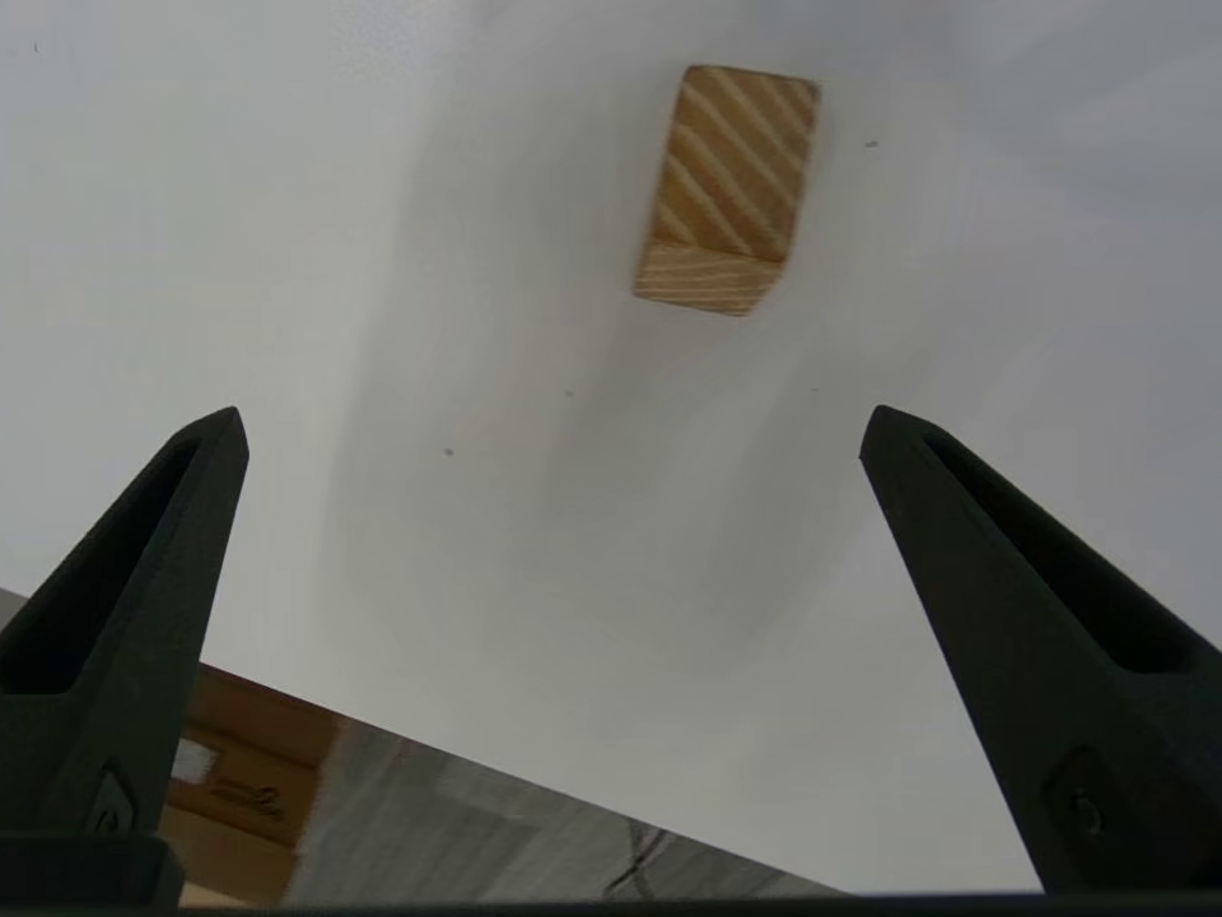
the wedge near (727, 191) observed depth: 149 millimeters
width across the wedge near (727, 191): 26 millimeters
the wedge near (727, 191) measured length: 45 millimeters
